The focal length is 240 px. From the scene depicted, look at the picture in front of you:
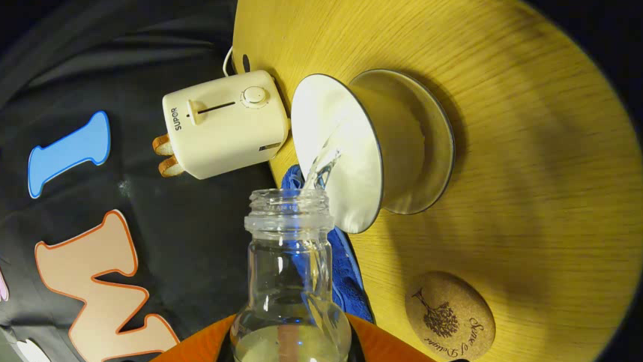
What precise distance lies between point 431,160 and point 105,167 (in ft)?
1.840

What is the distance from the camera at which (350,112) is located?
0.303ft

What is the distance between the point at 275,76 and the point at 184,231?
346 mm

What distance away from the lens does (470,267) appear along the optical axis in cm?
11.8

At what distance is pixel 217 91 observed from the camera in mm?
257

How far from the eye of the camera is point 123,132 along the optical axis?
1.207 feet

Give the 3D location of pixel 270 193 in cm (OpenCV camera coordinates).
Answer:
(-2.0, 0.6, 9.3)

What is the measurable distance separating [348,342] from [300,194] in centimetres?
7.8

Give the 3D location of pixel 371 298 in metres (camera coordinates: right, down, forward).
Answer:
(0.062, 0.151, 0.242)

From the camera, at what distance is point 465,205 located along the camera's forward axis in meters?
0.118

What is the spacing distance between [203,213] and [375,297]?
34.7cm

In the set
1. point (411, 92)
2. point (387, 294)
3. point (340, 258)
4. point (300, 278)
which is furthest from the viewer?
point (340, 258)

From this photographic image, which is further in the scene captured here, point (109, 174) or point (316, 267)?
point (109, 174)

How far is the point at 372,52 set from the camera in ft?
0.467

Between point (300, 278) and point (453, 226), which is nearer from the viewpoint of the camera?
point (300, 278)

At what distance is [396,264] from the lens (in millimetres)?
190

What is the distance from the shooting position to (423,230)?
0.154 m

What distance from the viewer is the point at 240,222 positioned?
0.436 meters

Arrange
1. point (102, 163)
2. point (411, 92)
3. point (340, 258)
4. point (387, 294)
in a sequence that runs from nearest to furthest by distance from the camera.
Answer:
point (411, 92), point (387, 294), point (340, 258), point (102, 163)

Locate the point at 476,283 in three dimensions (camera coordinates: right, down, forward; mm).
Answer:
(99, 65, 112)

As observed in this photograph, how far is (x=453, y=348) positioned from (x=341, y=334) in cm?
11.5

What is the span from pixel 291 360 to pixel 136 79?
2.052ft

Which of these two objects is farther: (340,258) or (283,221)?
(340,258)
